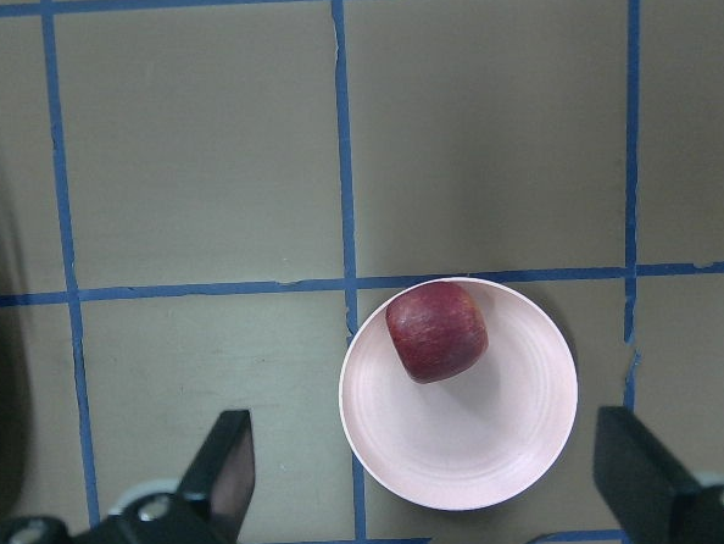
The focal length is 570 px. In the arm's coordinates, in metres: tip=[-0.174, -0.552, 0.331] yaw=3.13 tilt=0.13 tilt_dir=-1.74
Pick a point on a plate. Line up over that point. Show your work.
Plate: pixel (460, 443)
Going straight down, the gripper lands at: (398, 308)
Error right in the image ≈ 0.053 m
Error up in the image ≈ -0.128 m
Image right, in the arm's axes = (cos(yaw), sin(yaw)) = (cos(3.13), sin(3.13)) = (-1.000, 0.012)
Image up, in the arm's axes = (-sin(yaw), cos(yaw)) = (-0.012, -1.000)
Move = error right · image right + error up · image up = 0.053 · (-1.000, 0.012) + (-0.128) · (-0.012, -1.000) = (-0.051, 0.129) m
Target = tip + move = (-0.174, -0.552) + (-0.051, 0.129) = (-0.225, -0.423) m
Length of the move = √((-0.051)² + 0.129²) = 0.139 m
Lined up before the move (within 0.02 m)? 0.139 ≥ 0.02, so no
